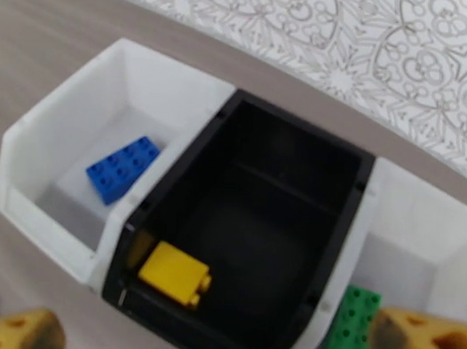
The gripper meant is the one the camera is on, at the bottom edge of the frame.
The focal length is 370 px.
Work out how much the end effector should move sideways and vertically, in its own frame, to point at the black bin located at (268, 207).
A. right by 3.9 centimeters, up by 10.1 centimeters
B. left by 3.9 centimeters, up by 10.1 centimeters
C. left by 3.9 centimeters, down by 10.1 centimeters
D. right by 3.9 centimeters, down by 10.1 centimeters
D
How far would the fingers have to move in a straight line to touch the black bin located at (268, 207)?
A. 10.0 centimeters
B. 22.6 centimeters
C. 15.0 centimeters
B
